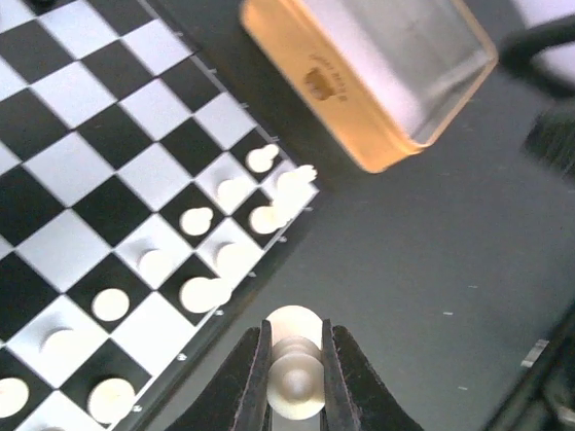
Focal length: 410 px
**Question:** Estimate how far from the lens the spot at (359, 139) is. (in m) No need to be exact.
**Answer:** 0.32

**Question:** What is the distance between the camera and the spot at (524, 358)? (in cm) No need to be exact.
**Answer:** 38

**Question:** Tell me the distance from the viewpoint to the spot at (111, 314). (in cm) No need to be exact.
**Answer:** 21

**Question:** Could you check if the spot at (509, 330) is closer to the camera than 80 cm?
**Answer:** yes

